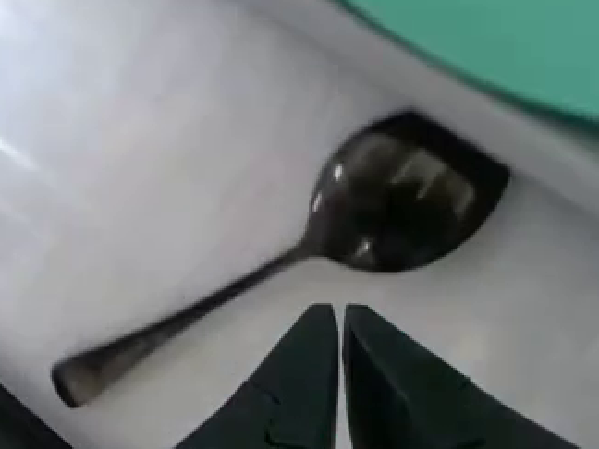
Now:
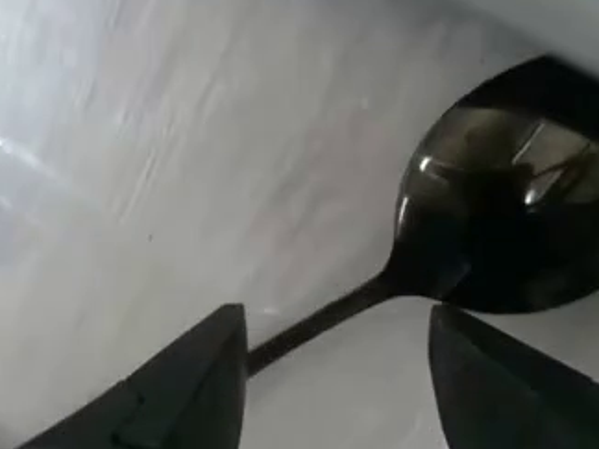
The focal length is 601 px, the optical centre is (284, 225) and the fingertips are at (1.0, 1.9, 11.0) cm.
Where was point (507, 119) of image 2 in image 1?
[395, 149]
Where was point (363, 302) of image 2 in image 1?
[290, 261]
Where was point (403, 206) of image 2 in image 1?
[316, 195]
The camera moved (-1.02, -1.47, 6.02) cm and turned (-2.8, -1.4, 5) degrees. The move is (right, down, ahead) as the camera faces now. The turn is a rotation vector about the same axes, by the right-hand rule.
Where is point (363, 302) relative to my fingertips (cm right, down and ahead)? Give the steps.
Match in image 1: (290, 261)
Lens distortion: small
With the camera's turn undone = (290, 261) rotated by (2.8, 1.4, -5) degrees = (306, 230)
Parallax in y = 230 − 302 = -72 px
Pixels from centre = 230 − 225 = 5 px
Depth = (focal length × move down − pixels from centre × move ahead) / parallax = (601 × (-1.47) − 5 × 6.02) / (-72) = (-883.47 − 30.1) / (-72) = -913.57 / (-72) = 12.7 cm
Right of the camera = (x − centre x) × depth / focal length = (363 − 284) × 12.7 / 601 = 1.7 cm
Down from the camera = (y − centre y) × depth / focal length = (302 − 225) × 12.7 / 601 = 1.6 cm
From the fingertips = (right, down, depth) − fingertips = (1.7, 1.6, 12.7) − (1.0, 1.9, 11.0) = (0.7, -0.3, 1.7) cm
Between the fingers? no
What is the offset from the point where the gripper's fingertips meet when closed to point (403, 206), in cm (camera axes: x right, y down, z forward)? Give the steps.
Match in image 1: (316, 195)
Lens distortion: small
With the camera's turn undone = (316, 195) rotated by (2.8, 1.4, -5) degrees = (327, 162)
Parallax in x = 327 − 403 = -76 px
Pixels from centre = 327 − 284 = 43 px
Depth = (focal length × move right − pixels from centre × move ahead) / parallax = (601 × (-1.02) − 43 × 6.02) / (-76) = (-613.02 − 258.86) / (-76) = -871.88 / (-76) = 11.5 cm
Right of the camera = (x − centre x) × depth / focal length = (403 − 284) × 11.5 / 601 = 2.3 cm
Down from the camera = (y − centre y) × depth / focal length = (206 − 225) × 11.5 / 601 = -0.4 cm
From the fingertips = (right, down, depth) − fingertips = (2.3, -0.4, 11.5) − (1.0, 1.9, 11.0) = (1.3, -2.3, 0.5) cm
Between the fingers? no
